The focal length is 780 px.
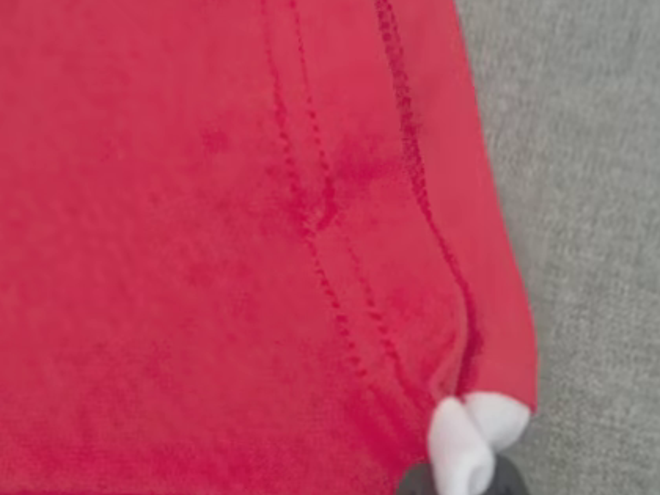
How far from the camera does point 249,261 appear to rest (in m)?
0.138

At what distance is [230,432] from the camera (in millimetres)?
131

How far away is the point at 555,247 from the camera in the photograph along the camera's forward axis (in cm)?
12.9

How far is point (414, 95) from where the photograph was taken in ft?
0.460

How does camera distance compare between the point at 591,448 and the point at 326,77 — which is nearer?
the point at 591,448

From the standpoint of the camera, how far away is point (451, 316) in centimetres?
12.5

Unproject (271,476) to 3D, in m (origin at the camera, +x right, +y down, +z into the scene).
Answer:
(-0.010, 0.038, 0.127)

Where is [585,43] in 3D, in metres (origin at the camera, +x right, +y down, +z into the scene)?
(0.044, -0.035, 0.139)

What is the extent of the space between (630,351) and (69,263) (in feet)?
0.320

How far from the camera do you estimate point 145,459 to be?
0.133 meters

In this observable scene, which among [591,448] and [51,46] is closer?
[591,448]

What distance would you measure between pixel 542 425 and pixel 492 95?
5.8cm

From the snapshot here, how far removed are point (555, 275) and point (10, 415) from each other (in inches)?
3.81

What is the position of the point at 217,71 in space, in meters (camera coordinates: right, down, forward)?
(-0.019, -0.029, 0.148)

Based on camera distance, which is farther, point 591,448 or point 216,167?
point 216,167

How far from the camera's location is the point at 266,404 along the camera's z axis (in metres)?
0.131

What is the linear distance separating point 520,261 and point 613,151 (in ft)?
0.081

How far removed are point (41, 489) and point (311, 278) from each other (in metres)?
0.059

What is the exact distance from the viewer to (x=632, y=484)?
11.5cm

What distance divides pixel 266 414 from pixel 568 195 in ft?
0.206

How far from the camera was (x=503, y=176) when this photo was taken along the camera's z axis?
0.439 feet
